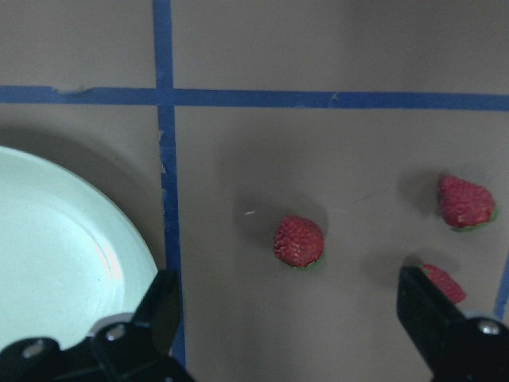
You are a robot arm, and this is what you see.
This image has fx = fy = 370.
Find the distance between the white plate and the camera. 236 mm
